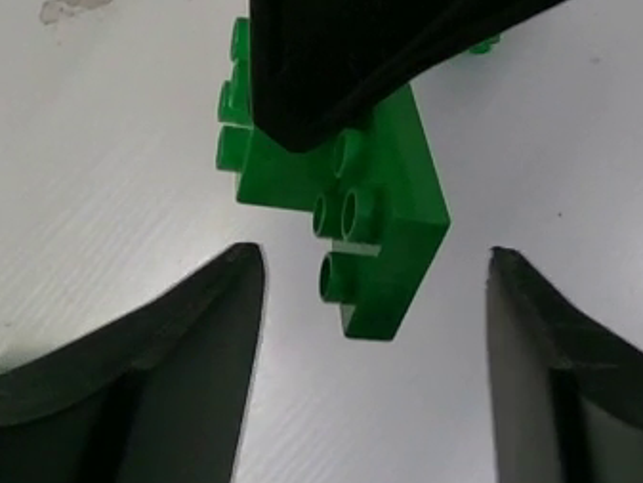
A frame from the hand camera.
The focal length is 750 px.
Query: How far is it from the fingertips to the small dark green lego @ [369, 186]? Use a full sentence.
Result: The small dark green lego @ [369, 186] is located 3 cm from the end effector's fingertips.
